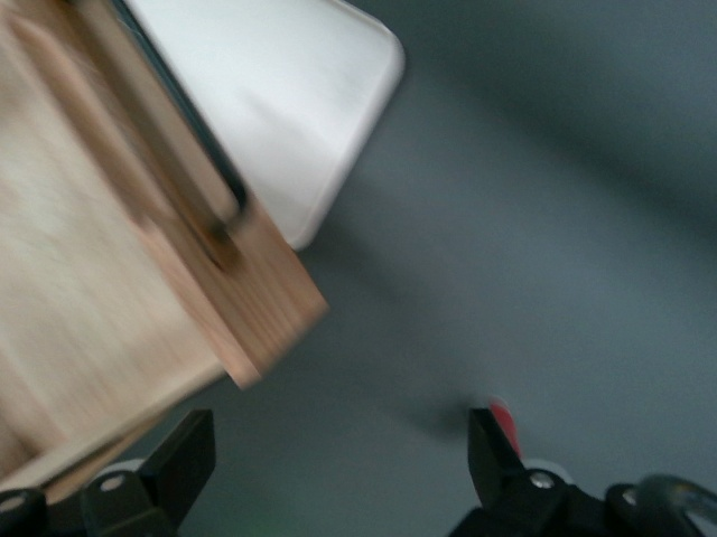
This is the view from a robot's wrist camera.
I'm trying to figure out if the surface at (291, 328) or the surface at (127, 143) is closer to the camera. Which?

The surface at (127, 143)

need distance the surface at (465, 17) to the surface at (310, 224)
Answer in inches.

About 10.8 in

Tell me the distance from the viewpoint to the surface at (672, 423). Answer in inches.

About 19.3 in

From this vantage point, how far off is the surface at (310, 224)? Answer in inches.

About 20.1 in

